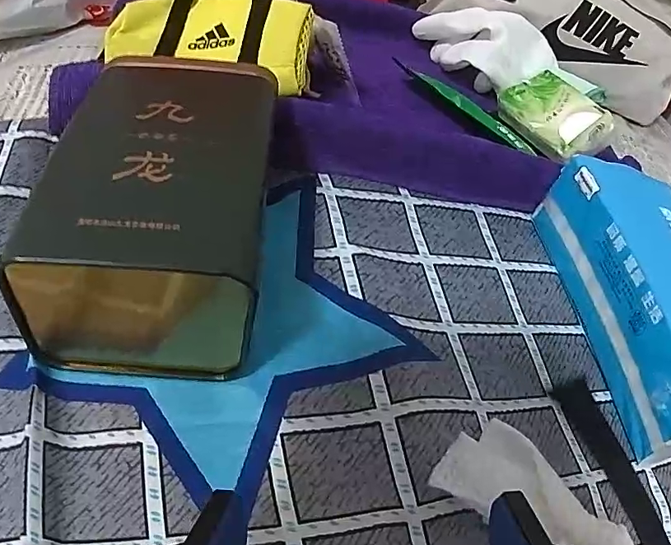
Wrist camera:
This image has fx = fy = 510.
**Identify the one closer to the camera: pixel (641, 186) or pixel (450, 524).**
pixel (450, 524)

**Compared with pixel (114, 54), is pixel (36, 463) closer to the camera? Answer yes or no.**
Yes

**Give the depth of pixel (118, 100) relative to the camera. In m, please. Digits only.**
0.172

